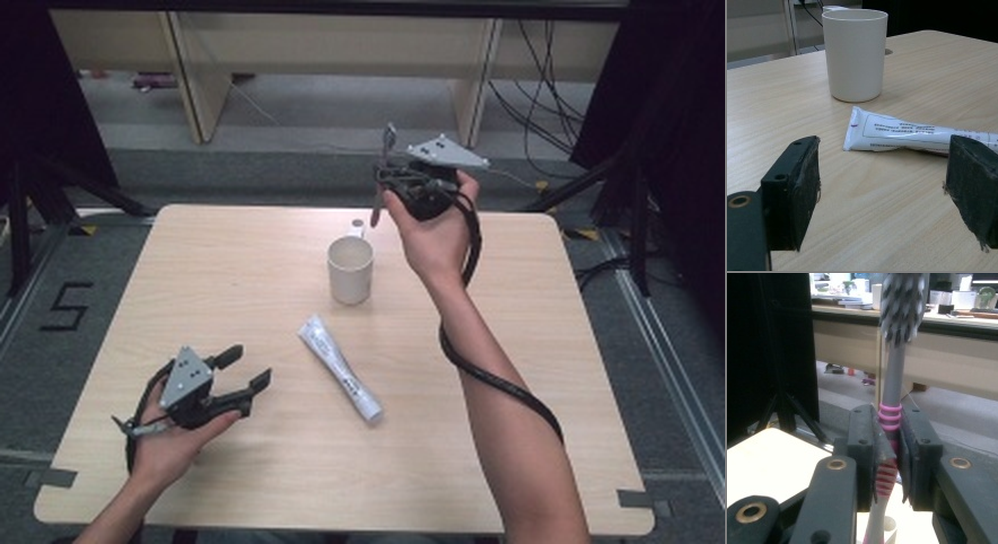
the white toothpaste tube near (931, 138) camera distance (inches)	7.9
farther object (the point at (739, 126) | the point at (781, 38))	point at (781, 38)
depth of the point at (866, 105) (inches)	11.7
